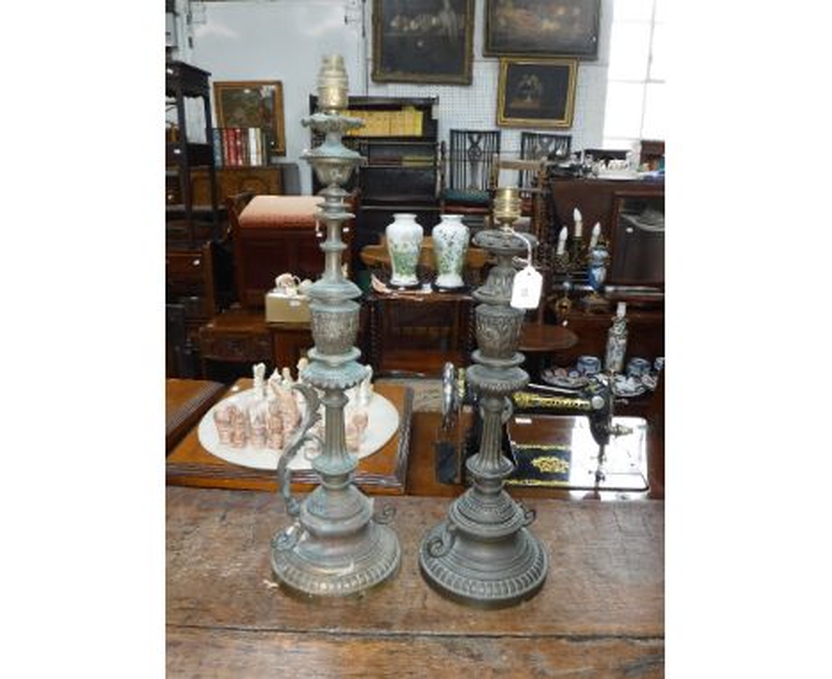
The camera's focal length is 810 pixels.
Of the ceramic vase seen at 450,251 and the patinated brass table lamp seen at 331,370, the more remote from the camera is the ceramic vase.
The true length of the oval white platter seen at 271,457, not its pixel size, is 0.34 meters.
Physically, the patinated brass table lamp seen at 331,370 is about 0.71 meters in length.
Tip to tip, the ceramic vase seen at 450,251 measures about 0.18 meters.
